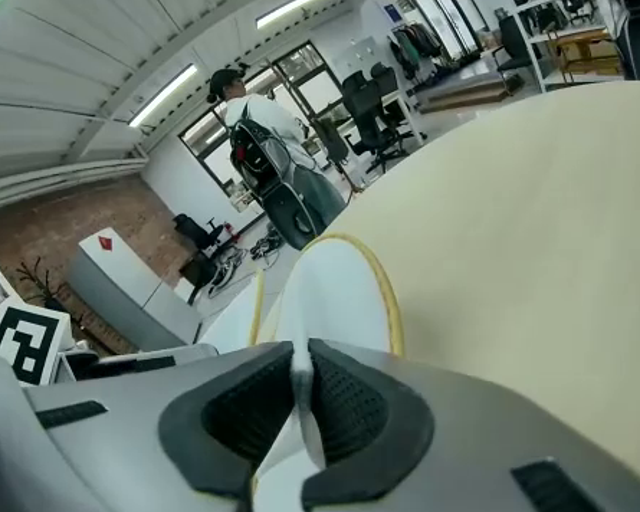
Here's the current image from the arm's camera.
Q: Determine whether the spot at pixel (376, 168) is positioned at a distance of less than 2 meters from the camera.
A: No
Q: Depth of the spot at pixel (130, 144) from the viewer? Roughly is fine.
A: Around 2.9 meters
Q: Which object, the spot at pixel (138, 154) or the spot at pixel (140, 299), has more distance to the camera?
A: The spot at pixel (138, 154)
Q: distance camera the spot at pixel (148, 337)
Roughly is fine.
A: Around 1.8 meters
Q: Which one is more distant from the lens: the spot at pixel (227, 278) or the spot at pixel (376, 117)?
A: The spot at pixel (227, 278)
